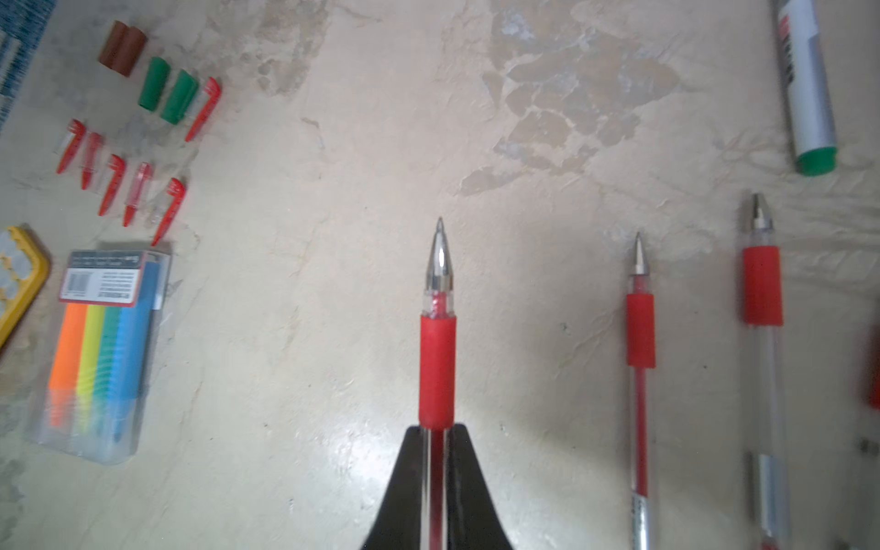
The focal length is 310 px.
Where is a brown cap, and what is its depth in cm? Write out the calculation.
Location: (135, 39)
Edges: (119, 72), (139, 30)
Size in pixels = √((139 − 119)² + (72 − 30)²) = 47 px
True size ≈ 4.2 cm
Distance = focal length × true size ÷ size in pixels = 310 × 4.2 ÷ 47 = 27.7 cm
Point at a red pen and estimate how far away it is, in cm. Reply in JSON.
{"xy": [438, 312], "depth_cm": 8.5}
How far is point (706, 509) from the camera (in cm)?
12.3
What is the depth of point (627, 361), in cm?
13.6
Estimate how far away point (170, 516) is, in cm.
20.0
